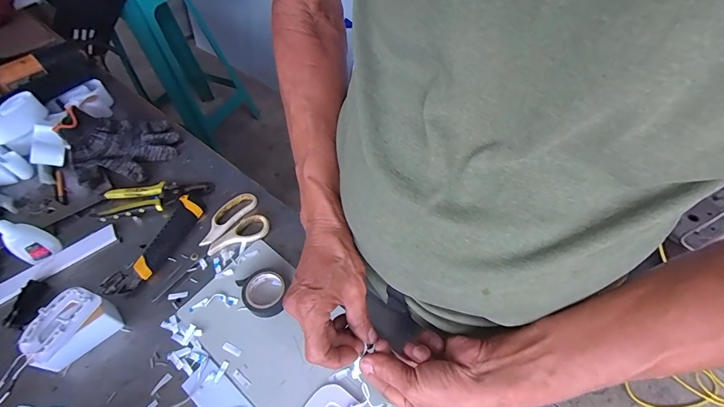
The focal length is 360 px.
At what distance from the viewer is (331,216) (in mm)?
352

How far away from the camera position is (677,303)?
255 mm

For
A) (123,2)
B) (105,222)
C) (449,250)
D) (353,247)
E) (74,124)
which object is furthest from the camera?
(123,2)

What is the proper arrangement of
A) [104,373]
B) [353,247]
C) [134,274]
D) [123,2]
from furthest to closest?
1. [123,2]
2. [134,274]
3. [104,373]
4. [353,247]

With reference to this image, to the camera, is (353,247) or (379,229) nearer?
(379,229)

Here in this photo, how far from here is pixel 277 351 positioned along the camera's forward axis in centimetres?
41.7

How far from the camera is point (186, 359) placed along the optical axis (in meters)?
0.421

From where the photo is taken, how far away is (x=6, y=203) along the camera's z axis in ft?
1.869

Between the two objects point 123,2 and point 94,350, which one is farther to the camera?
point 123,2

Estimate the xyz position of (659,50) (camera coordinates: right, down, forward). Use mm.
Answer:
(116, -59, 139)

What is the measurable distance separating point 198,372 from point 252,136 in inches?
59.26

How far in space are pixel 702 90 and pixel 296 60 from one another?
31.2cm

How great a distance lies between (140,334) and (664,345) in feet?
1.733

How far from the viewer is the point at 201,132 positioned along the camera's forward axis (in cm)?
170.3

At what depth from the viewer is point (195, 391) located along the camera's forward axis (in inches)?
15.68

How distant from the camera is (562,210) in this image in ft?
0.751

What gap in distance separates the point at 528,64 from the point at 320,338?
25.8 centimetres

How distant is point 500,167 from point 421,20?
0.333 feet

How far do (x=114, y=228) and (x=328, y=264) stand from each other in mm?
404

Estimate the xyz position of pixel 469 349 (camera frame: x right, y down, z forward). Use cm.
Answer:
(9.3, 12.7, 31.1)

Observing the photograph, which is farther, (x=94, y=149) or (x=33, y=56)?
(x=33, y=56)

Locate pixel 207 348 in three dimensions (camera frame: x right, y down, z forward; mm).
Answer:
(-184, 172, 425)

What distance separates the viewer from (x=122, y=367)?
0.422 m
